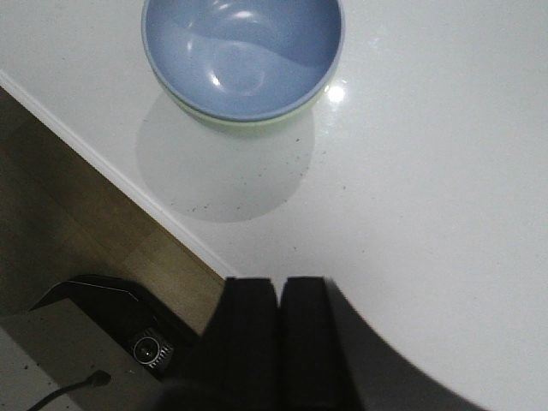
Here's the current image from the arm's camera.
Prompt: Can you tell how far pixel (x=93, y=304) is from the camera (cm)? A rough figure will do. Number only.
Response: 94

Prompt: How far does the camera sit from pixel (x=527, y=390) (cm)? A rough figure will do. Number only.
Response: 28

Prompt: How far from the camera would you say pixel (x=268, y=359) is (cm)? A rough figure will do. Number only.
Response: 8

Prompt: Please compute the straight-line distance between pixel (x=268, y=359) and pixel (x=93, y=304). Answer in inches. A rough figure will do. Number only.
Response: 38

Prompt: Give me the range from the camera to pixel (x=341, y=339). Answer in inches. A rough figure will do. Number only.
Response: 3

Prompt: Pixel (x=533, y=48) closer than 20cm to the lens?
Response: no

